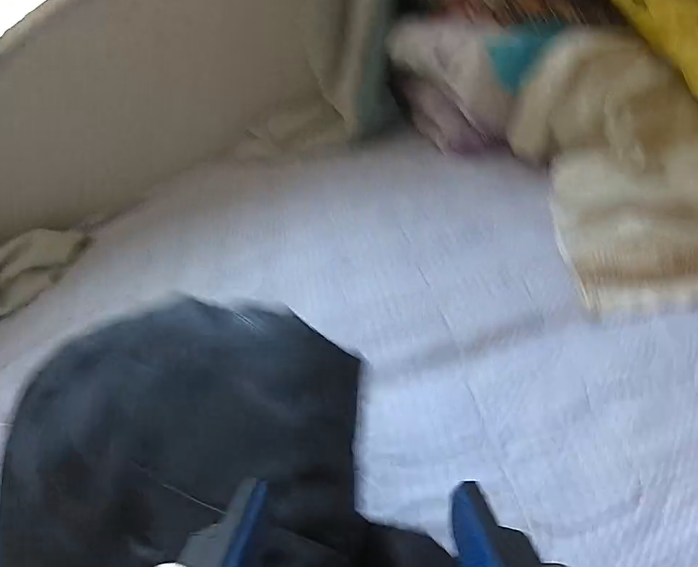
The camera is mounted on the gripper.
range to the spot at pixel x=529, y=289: 360 mm
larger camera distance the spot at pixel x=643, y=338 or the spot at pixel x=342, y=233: The spot at pixel x=342, y=233
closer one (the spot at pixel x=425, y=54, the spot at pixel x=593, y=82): The spot at pixel x=593, y=82
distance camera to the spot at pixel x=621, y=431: 234 mm
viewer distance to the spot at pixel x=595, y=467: 222 mm
